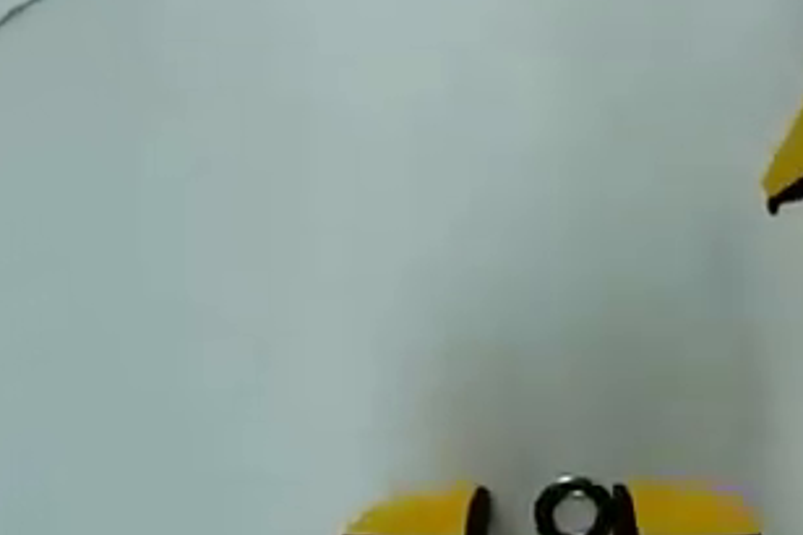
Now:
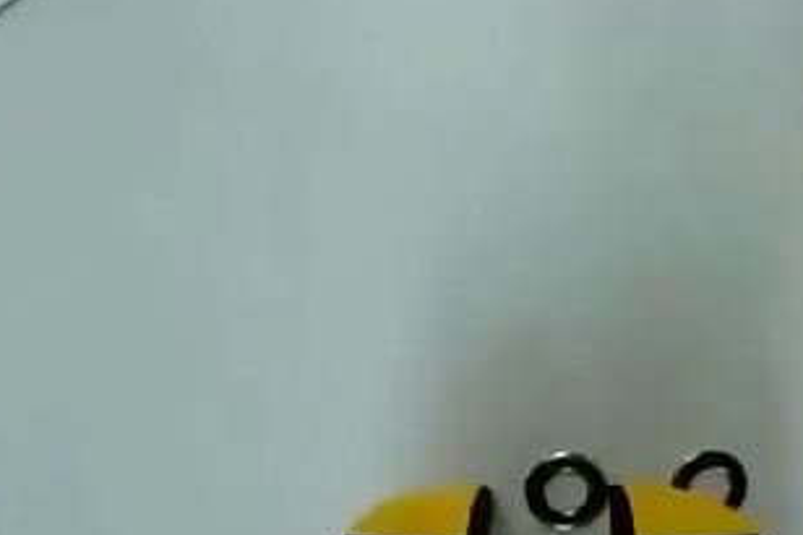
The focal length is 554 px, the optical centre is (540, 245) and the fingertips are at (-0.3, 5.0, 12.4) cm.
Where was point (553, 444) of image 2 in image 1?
[552, 468]
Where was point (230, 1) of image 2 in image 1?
[198, 31]
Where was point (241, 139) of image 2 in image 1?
[215, 169]
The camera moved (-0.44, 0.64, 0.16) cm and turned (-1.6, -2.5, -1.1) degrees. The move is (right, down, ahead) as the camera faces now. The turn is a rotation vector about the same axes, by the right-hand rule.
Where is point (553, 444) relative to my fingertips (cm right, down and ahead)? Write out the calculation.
Same point in image 1: (552, 468)
Lens distortion: too large to triangulate
Estimated depth ≈ 12.7 cm
Right of the camera ≈ 0.3 cm
Down from the camera ≈ 4.8 cm
Offset = (right, down, depth) - fingertips = (0.3, 4.8, 12.7) - (-0.3, 5.0, 12.4) = (0.6, -0.2, 0.3) cm
Between the fingers? yes
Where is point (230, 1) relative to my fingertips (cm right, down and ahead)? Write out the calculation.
Same point in image 1: (198, 31)
Lens distortion: too large to triangulate
Estimated depth ≈ 15.8 cm
Right of the camera ≈ -10.9 cm
Down from the camera ≈ -8.5 cm
Offset = (right, down, depth) - fingertips = (-10.9, -8.5, 15.8) - (-0.3, 5.0, 12.4) = (-10.6, -13.5, 3.4) cm
Between the fingers? no
